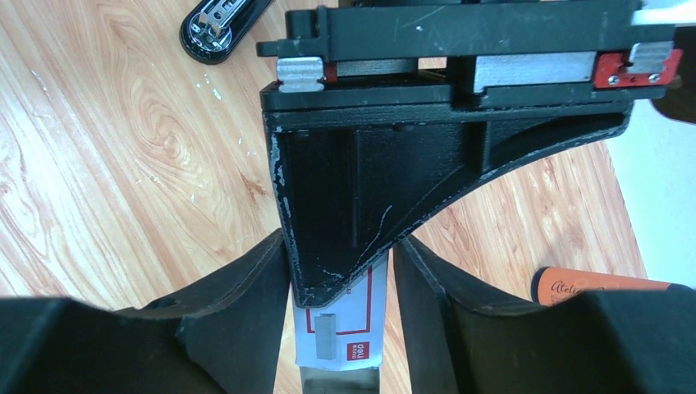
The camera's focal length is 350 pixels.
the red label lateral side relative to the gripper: Right
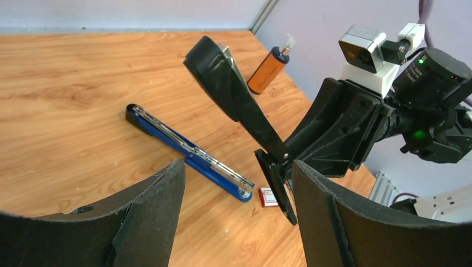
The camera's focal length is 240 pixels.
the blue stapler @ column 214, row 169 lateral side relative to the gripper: Left
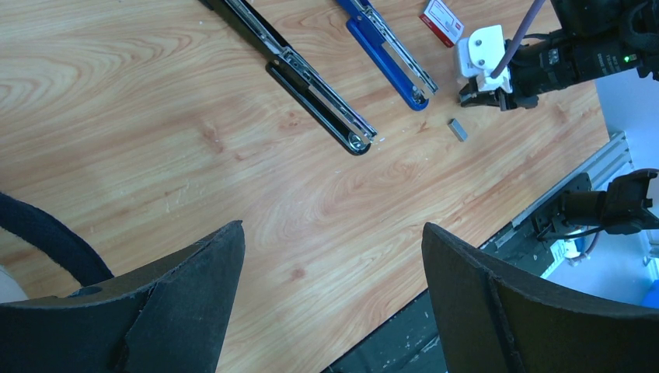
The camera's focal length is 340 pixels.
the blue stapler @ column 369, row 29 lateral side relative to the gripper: Right
